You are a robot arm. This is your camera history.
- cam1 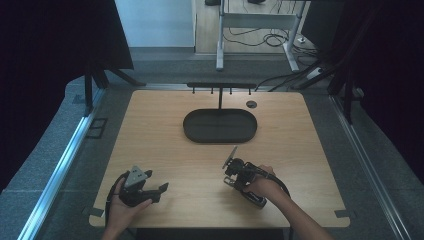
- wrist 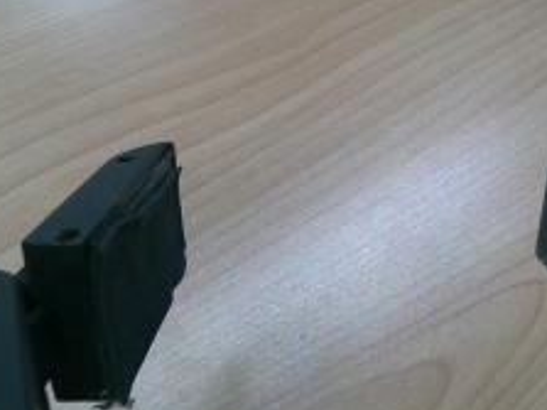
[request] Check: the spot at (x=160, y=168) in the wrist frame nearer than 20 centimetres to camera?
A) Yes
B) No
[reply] A) Yes
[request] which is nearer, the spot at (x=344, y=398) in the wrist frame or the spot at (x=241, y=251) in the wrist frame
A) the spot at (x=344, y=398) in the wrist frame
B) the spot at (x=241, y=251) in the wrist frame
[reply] A) the spot at (x=344, y=398) in the wrist frame
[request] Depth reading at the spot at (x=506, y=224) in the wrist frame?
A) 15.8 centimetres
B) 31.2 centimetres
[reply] A) 15.8 centimetres
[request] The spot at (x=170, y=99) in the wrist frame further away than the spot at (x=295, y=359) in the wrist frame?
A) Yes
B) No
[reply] A) Yes
